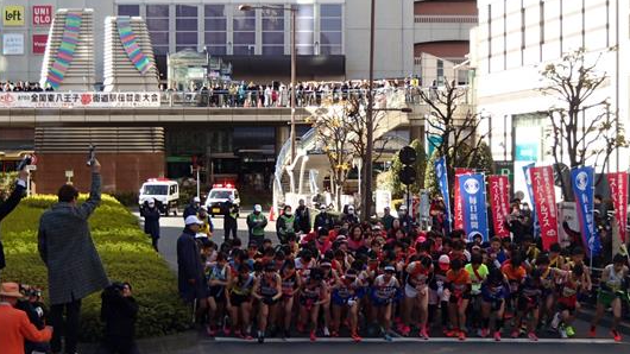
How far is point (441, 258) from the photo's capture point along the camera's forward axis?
21411mm

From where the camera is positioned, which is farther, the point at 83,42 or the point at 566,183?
the point at 83,42

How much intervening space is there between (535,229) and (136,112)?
153 feet

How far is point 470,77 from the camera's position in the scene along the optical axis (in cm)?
5999

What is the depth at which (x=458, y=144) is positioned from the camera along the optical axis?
138 ft

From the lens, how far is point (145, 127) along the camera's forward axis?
7624 centimetres

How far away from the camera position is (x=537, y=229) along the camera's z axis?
27428 millimetres

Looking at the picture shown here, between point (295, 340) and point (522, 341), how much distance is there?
3679mm

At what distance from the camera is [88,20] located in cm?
7827

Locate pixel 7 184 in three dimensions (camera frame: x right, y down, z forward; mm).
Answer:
(-16387, 414, 68479)

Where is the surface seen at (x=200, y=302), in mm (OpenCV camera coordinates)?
(-1845, 2018, 20562)

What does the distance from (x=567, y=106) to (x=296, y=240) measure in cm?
2442

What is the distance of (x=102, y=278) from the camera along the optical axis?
44.6ft

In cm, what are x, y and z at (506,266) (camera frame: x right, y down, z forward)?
(323, 151, 2138)

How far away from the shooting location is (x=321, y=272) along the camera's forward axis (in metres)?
20.6

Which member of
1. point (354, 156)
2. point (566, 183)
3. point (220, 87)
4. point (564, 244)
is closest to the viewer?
point (564, 244)

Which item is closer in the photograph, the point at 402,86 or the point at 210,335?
the point at 210,335

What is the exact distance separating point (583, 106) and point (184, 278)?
96.1ft

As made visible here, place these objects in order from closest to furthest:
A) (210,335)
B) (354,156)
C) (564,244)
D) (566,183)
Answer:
(210,335)
(564,244)
(566,183)
(354,156)

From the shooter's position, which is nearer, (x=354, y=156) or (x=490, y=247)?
(x=490, y=247)

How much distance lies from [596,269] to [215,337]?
8.45 meters

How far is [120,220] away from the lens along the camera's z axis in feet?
125

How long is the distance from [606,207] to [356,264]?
15142 mm
